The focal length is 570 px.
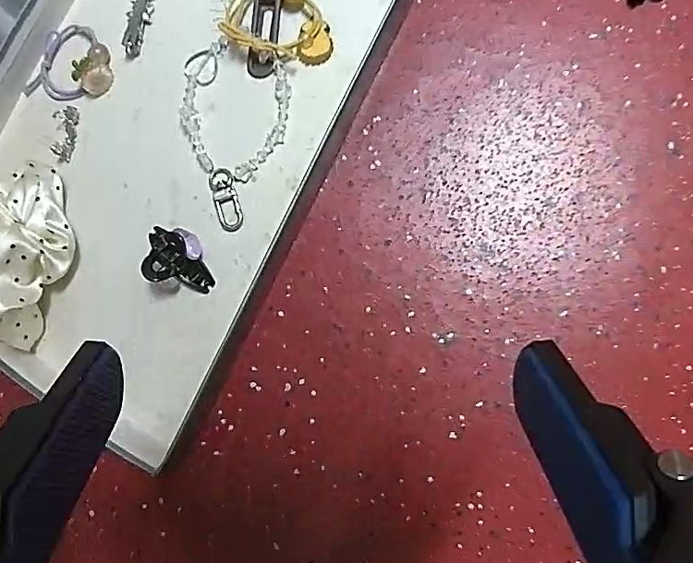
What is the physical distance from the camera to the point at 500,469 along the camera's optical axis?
0.871ft

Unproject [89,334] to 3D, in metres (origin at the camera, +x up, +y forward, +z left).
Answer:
(-0.032, 0.286, 0.138)

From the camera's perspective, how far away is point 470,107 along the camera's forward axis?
277 millimetres

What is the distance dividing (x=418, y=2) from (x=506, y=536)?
0.941 ft

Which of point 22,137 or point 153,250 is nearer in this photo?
point 153,250

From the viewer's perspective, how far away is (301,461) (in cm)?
27.5

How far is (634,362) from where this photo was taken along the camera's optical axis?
0.858ft

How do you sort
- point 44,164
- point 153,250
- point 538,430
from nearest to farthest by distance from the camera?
1. point 538,430
2. point 153,250
3. point 44,164

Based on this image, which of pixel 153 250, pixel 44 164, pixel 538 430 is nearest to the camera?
pixel 538 430

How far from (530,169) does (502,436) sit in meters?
0.133

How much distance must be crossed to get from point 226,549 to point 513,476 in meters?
0.151

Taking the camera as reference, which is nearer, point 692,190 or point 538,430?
point 538,430

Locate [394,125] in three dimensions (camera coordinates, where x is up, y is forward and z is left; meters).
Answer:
(0.079, 0.280, -0.025)

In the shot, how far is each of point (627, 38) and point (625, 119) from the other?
1.98 inches

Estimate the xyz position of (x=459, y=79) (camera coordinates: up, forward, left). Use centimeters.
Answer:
(10.3, 27.9, -6.0)

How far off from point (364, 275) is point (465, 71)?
0.118 m

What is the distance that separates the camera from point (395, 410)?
27.2 cm

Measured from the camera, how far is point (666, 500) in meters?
0.075

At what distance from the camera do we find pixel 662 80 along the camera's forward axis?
0.877 ft

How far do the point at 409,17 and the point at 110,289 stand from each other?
219 millimetres

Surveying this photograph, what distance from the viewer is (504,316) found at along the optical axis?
0.885ft

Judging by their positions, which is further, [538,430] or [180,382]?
[180,382]

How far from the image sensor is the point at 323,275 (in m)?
0.280
